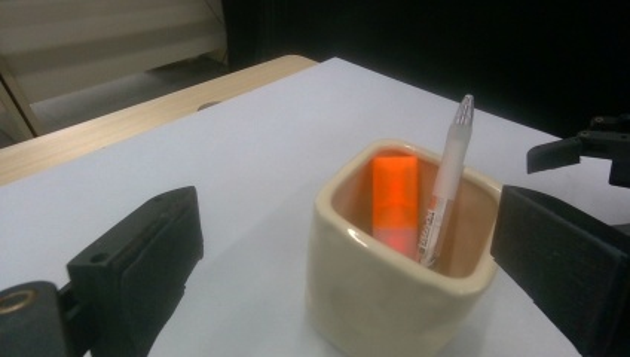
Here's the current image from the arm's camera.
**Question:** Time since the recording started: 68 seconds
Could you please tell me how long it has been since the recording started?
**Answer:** 68 seconds

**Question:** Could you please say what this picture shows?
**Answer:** A cream-coloured container holding a pen and an orange block-shaped item stands on a white surface, with dark gripper fingers at the edges of the view.

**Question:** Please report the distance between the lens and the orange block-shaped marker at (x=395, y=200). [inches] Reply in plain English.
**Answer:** It's roughly 7.0 in from the lens.

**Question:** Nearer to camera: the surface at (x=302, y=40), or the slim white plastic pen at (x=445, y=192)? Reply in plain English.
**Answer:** Should be the slim white plastic pen at (x=445, y=192).

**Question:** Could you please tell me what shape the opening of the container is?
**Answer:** The container's opening is roughly square with rounded corners.

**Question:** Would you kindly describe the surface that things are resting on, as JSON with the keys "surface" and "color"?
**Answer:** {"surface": "flat tabletop", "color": "white"}

